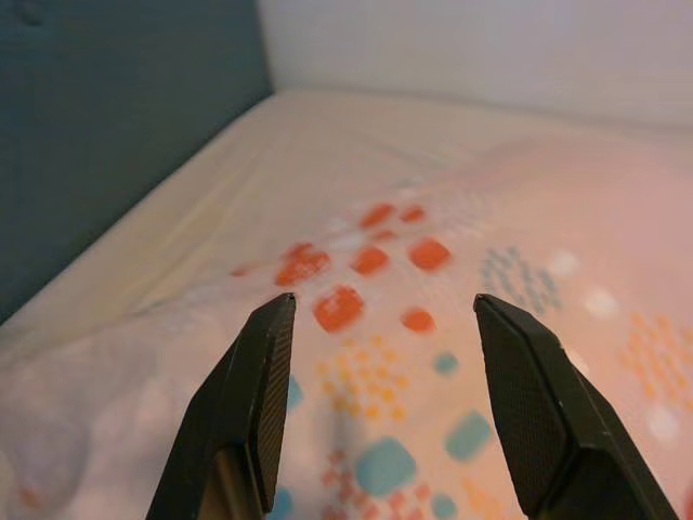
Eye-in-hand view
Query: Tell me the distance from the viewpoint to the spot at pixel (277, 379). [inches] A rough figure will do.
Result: approx. 3 in
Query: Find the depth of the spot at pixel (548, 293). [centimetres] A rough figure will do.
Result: approx. 28 cm
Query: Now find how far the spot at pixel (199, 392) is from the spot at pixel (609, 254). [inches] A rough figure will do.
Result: approx. 12 in
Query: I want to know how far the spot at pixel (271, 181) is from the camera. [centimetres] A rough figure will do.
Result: approx. 65 cm
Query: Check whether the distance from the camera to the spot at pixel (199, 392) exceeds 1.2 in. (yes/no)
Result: yes
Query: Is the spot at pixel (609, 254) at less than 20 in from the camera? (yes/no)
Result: yes
